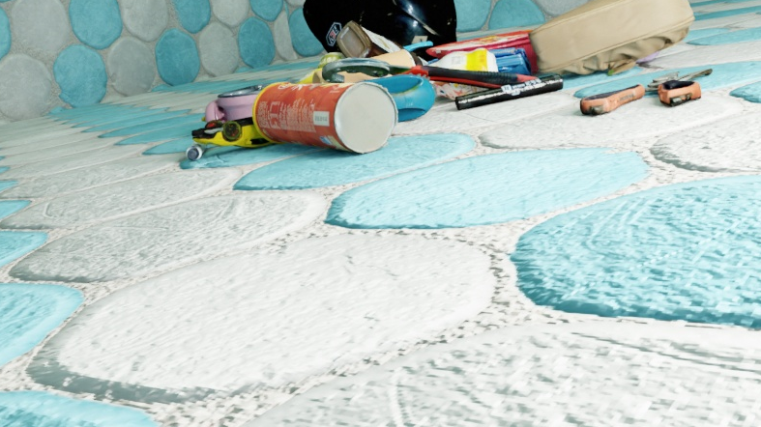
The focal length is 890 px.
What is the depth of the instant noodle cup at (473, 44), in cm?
134.3
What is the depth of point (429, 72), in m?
1.072
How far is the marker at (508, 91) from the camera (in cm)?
105.4
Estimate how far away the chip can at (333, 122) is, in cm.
93.6
